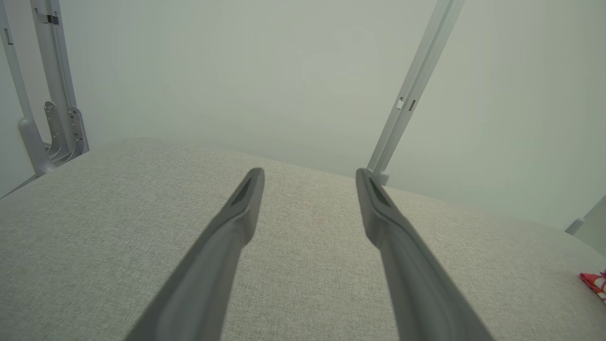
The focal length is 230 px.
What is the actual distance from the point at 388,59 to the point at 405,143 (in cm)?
27.0

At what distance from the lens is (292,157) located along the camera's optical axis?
760 millimetres

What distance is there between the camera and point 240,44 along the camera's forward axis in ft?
1.953

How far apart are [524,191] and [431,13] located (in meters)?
0.742

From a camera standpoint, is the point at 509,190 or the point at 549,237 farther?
the point at 509,190

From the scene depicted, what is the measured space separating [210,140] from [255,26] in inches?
13.95

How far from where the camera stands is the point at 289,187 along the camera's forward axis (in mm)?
362

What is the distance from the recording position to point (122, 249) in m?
0.211

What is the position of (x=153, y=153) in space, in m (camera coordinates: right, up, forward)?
(-0.237, 0.015, 0.357)

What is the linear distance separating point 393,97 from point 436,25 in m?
0.203

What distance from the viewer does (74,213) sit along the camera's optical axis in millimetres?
232

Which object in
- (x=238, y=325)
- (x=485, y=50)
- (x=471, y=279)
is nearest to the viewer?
(x=238, y=325)

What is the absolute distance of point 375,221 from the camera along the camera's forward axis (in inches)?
3.40

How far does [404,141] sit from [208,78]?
2.042 feet

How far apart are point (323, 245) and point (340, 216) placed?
6.7cm

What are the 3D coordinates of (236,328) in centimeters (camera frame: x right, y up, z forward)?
(-5.5, -13.3, 18.2)

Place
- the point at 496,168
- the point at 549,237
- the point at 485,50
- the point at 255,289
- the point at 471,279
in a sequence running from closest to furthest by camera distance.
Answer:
the point at 255,289 < the point at 471,279 < the point at 549,237 < the point at 485,50 < the point at 496,168

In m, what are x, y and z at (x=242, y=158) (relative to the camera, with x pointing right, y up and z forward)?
(-0.109, 0.008, 0.408)

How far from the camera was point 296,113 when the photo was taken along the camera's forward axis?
0.689 metres

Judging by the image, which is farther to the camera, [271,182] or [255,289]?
[271,182]

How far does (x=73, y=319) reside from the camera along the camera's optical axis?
0.157 m

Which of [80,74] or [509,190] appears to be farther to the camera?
[509,190]

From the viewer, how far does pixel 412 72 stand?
0.637 m
